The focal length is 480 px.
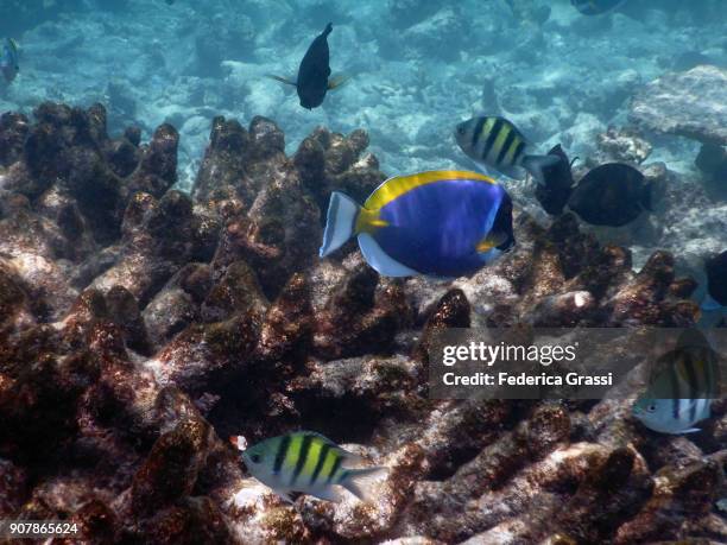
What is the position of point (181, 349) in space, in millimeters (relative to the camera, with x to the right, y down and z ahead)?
(-1208, 511, 3195)

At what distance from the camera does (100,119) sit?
24.8 ft

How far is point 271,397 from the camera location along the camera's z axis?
3.39 metres

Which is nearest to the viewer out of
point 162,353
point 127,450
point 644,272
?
point 127,450

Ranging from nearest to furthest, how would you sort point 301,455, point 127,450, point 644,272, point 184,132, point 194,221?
point 301,455, point 127,450, point 644,272, point 194,221, point 184,132

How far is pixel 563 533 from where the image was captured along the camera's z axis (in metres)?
2.34

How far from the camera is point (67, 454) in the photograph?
2.50m

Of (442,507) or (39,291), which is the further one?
(39,291)

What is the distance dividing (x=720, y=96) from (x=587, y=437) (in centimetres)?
1671

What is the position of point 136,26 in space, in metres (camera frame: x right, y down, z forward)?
(-14.93, -16.14, 31.67)

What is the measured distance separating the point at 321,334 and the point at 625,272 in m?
2.70

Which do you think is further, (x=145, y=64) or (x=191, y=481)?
(x=145, y=64)

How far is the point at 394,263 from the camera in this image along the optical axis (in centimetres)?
199

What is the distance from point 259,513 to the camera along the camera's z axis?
2600mm

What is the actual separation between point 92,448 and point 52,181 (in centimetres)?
531

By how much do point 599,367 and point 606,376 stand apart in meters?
0.08

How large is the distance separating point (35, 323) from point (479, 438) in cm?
311

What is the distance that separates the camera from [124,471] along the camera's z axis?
2588 mm

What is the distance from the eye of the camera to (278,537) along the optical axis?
2502mm

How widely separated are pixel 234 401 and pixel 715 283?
3970 millimetres

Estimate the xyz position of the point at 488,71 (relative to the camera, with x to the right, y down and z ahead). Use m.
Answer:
(6.63, -10.62, 25.53)

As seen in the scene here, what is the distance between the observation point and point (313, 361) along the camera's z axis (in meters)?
3.53

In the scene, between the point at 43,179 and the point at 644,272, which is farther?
the point at 43,179
